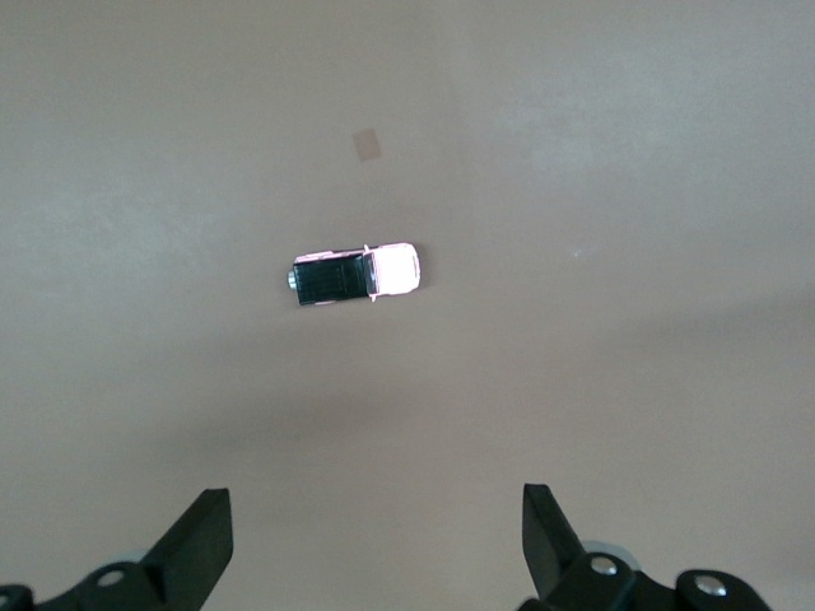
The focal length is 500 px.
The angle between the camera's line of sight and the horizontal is 80 degrees.
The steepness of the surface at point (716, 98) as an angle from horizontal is 0 degrees.
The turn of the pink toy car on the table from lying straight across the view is 6 degrees.
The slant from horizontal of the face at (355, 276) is 2 degrees.
